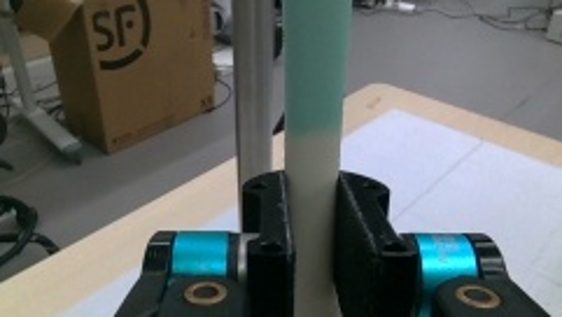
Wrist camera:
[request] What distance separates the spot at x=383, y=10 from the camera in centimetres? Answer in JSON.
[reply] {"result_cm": 348}
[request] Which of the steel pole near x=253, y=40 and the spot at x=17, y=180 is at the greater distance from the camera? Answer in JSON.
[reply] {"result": "spot at x=17, y=180"}
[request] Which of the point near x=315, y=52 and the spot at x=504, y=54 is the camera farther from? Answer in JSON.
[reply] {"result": "spot at x=504, y=54"}
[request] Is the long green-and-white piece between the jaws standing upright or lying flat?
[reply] upright
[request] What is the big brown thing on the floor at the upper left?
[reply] a cardboard box
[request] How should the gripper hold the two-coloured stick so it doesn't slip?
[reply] squeeze its sides firmly between both jaws
